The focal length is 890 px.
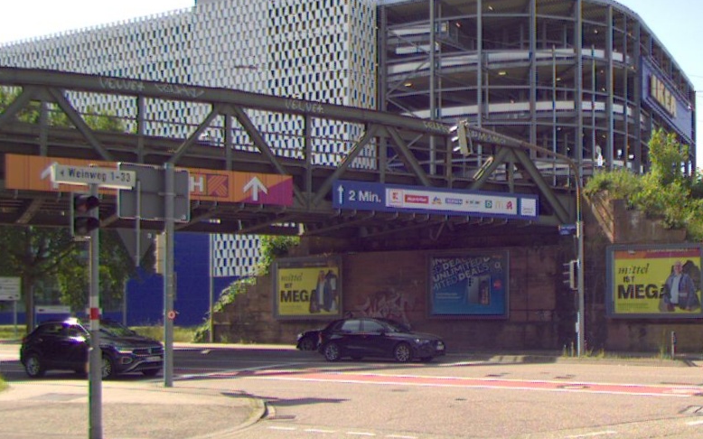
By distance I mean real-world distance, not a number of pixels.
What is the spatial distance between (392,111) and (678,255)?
12.3 m

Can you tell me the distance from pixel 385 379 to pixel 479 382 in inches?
89.4

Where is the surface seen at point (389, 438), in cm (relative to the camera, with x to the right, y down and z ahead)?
(50, 272, 1134)

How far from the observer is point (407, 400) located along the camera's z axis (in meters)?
15.6

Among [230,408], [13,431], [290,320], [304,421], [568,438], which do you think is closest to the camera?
[568,438]

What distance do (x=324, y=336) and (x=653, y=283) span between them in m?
13.7

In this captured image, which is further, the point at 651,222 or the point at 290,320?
the point at 290,320

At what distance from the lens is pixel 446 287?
127ft

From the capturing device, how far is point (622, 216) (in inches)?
1386

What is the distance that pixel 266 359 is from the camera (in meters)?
26.8

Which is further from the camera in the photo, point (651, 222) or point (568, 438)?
point (651, 222)

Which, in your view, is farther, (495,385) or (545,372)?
(545,372)

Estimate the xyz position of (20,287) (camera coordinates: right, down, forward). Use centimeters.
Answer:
(-2367, 489, 6750)

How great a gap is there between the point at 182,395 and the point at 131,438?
172 inches

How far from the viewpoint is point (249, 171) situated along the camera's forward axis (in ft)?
103

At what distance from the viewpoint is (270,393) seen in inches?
676

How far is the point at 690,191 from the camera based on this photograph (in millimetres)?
37264

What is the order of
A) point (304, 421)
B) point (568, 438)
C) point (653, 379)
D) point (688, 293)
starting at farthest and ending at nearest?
point (688, 293) → point (653, 379) → point (304, 421) → point (568, 438)

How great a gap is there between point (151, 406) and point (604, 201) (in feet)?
83.6

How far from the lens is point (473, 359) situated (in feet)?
83.3

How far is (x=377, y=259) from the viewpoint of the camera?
4101 centimetres

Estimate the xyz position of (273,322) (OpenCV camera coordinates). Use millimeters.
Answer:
(-3703, 4858, 43703)

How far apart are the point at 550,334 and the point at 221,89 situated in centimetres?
1605
